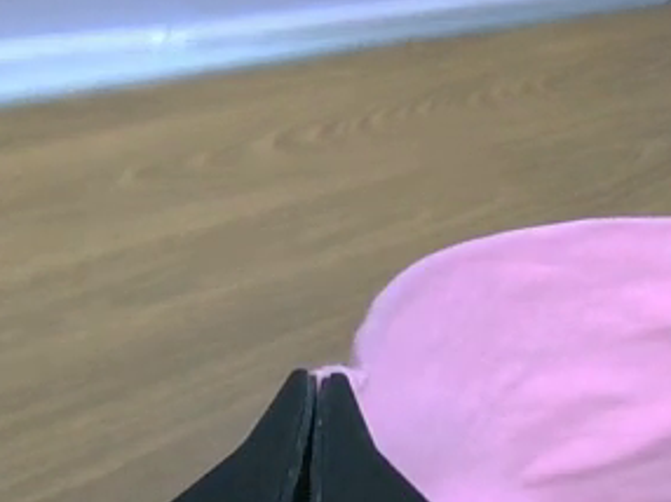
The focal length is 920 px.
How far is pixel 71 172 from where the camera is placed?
521 millimetres

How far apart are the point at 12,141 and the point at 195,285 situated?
0.131 m

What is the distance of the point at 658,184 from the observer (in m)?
0.688

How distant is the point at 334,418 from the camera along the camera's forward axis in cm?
11.9

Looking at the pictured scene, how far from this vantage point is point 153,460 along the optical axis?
1.454ft

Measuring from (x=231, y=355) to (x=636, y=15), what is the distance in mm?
522

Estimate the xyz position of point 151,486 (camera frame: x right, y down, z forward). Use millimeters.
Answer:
(-88, 113, 436)

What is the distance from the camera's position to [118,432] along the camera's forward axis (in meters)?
0.446

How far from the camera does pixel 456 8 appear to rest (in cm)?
72.6

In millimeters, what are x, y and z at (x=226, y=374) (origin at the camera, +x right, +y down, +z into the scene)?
(-57, 65, 482)

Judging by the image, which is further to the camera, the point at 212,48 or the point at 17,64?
the point at 212,48

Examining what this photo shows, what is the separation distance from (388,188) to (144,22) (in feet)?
0.625

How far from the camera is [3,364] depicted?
1.464 ft

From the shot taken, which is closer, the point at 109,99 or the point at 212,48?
the point at 109,99

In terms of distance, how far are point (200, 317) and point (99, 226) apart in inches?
2.99

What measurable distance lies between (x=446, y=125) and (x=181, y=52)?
0.614 feet

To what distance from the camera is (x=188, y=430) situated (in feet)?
1.504

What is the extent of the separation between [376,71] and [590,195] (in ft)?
0.579

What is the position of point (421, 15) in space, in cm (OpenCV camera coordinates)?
(6.6, -18.0, 70.8)

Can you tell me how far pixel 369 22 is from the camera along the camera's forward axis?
68.4 centimetres
